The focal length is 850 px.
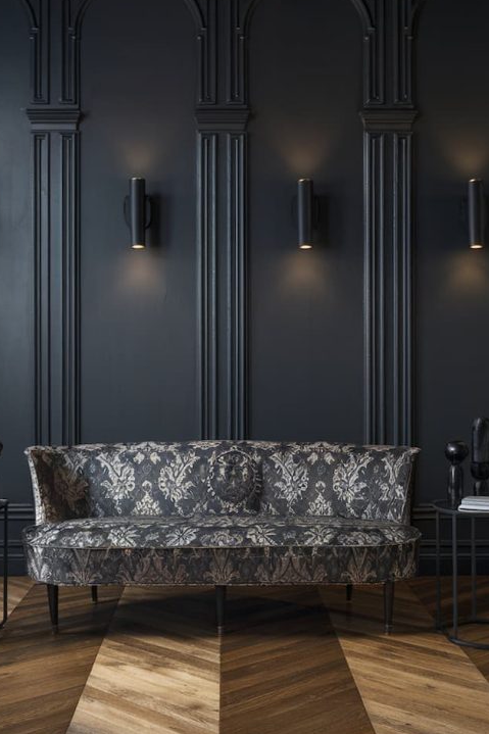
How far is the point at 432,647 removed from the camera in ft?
11.3

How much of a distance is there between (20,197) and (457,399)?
2802mm

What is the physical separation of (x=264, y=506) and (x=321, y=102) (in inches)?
94.4

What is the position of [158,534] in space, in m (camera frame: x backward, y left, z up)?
(-3.62, 0.37, -0.72)

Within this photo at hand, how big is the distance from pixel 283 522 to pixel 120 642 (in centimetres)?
88

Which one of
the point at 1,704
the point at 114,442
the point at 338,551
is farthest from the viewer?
the point at 114,442

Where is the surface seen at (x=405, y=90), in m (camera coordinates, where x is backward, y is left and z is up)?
(-4.98, -0.94, 1.61)

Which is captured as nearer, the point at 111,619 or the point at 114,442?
the point at 111,619

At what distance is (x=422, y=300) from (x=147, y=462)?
6.24 ft

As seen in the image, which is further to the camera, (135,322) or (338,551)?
(135,322)

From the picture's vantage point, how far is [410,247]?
4947 mm

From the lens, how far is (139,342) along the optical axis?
491 centimetres

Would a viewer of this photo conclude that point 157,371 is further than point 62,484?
Yes

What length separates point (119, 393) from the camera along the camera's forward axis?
16.1ft

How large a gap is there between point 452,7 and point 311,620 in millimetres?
3598

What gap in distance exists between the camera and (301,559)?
360 centimetres

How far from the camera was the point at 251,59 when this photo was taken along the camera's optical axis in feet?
16.4

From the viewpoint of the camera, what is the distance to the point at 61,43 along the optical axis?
16.2 ft

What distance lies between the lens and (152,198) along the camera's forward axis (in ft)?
16.2

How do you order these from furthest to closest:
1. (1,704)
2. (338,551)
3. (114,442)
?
(114,442) > (338,551) > (1,704)

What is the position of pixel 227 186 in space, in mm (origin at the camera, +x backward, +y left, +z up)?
(-4933, 102, 1048)

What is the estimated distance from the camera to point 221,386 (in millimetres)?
4899

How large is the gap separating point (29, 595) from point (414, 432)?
2.33 metres
